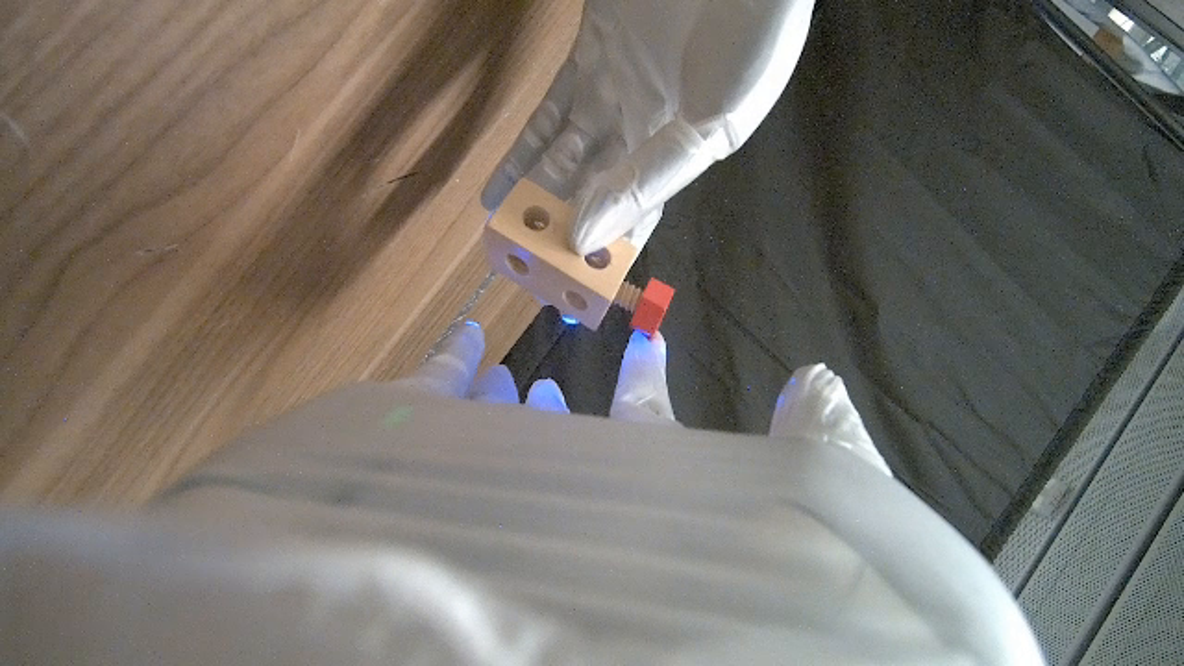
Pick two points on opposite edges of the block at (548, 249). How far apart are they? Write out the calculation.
True span ≈ 6.3 cm
Edge pixels: (493, 215), (617, 292)
Span in pixels = √((617 − 493)² + (292 − 215)²) = 146 px
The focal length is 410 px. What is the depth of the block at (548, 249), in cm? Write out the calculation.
Depth = focal length × true span ÷ span in pixels = 410 × 6.3 ÷ 146 = 17.7 cm
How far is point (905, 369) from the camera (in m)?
0.707
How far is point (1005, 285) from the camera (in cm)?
71.3
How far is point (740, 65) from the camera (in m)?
0.166
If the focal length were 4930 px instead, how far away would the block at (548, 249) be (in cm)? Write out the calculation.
Depth = focal length × true span ÷ span in pixels = 4930 × 6.3 ÷ 146 = 212.7 cm
